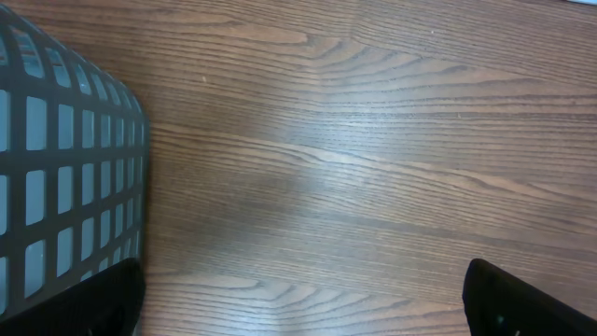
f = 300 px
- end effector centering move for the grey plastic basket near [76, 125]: Left: 13 cm; up: 2 cm
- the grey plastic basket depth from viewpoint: 18 cm
